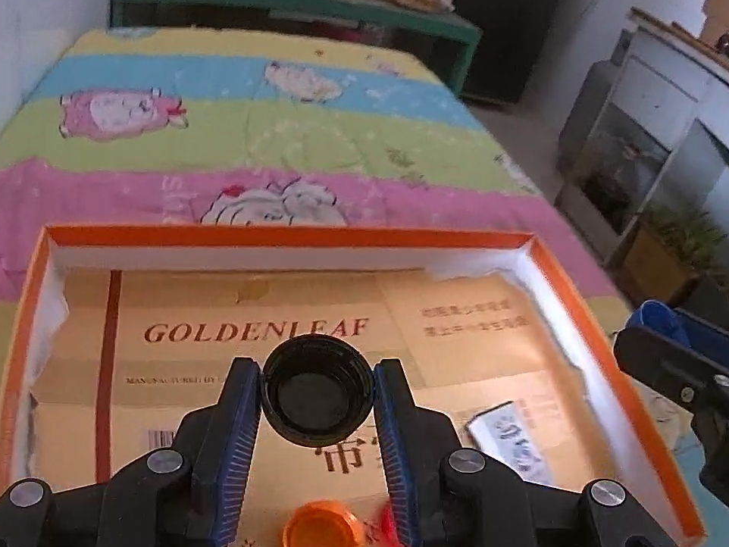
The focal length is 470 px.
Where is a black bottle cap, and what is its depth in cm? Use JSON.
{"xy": [316, 399], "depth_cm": 11.9}
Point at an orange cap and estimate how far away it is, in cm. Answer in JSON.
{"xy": [320, 537], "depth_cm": 15.6}
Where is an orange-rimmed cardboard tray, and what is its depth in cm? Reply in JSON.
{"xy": [254, 236], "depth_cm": 24.6}
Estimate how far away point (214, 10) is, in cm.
117.2
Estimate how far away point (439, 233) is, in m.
0.28
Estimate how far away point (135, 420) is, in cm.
17.4
